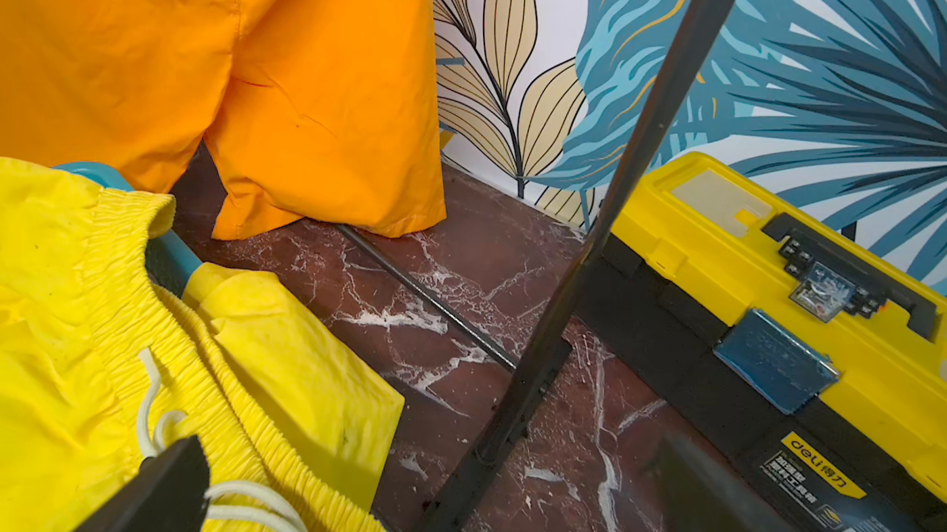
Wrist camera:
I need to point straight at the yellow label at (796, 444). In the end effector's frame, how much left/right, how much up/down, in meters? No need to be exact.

0.30 meters to the right; 0.25 meters down

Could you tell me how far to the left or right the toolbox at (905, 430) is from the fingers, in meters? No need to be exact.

0.33 meters to the right

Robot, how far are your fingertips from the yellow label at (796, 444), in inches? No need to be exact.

about 17 inches

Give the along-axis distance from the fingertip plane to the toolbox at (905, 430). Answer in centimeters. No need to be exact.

about 15 centimeters

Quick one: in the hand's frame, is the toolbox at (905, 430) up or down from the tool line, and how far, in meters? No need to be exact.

0.18 meters down

